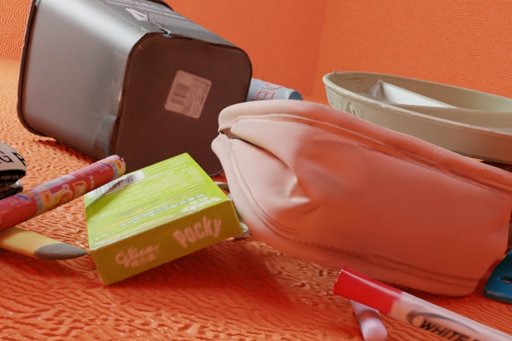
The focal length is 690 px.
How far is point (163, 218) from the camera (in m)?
0.454
